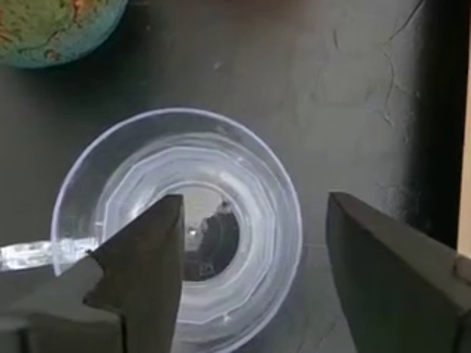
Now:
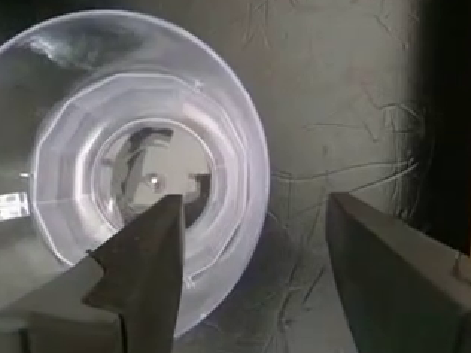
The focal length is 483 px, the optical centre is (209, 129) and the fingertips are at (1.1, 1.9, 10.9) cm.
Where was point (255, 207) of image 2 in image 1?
[281, 264]
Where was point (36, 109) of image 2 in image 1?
[103, 173]
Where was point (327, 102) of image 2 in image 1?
[341, 178]
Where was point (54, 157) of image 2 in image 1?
[116, 209]
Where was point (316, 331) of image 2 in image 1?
out of view
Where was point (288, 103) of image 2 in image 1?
[311, 177]
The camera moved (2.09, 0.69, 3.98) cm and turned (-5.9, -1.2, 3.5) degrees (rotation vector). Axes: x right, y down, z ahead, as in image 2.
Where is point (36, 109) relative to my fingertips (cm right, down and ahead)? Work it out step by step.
Same point in image 1: (103, 173)
Lens distortion: small
With the camera's turn undone = (103, 173) rotated by (5.9, 1.2, -3.5) degrees = (115, 129)
Parallax in x = 115 − 36 = 79 px
Pixels from centre = 115 − 209 = -94 px
Depth = (focal length × move right − pixels from centre × move ahead) / parallax = (483 × 2.09 − (-94) × 3.98) / 79 = (1009.47 − (-374.12)) / 79 = 1383.59 / 79 = 17.5 cm
Right of the camera = (x − centre x) × depth / focal length = (36 − 209) × 17.5 / 483 = -6.3 cm
Down from the camera = (y − centre y) × depth / focal length = (109 − 129) × 17.5 / 483 = -0.7 cm
From the fingertips = (right, down, depth) − fingertips = (-6.3, -0.7, 17.5) − (1.1, 1.9, 10.9) = (-7.4, -2.6, 6.6) cm
Between the fingers? no
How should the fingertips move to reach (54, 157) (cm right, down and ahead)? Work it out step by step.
Same point in image 1: (116, 209)
Lens distortion: small
With the camera's turn undone = (116, 209) rotated by (5.9, 1.2, -3.5) degrees = (131, 164)
Parallax in x = 131 − 54 = 77 px
Pixels from centre = 131 − 209 = -78 px
Depth = (focal length × move right − pixels from centre × move ahead) / parallax = (483 × 2.09 − (-78) × 3.98) / 77 = (1009.47 − (-310.44)) / 77 = 1319.91 / 77 = 17.1 cm
Right of the camera = (x − centre x) × depth / focal length = (54 − 209) × 17.1 / 483 = -5.5 cm
Down from the camera = (y − centre y) × depth / focal length = (157 − 129) × 17.1 / 483 = 1.0 cm
From the fingertips = (right, down, depth) − fingertips = (-5.5, 1.0, 17.1) − (1.1, 1.9, 10.9) = (-6.6, -0.9, 6.2) cm
Between the fingers? no
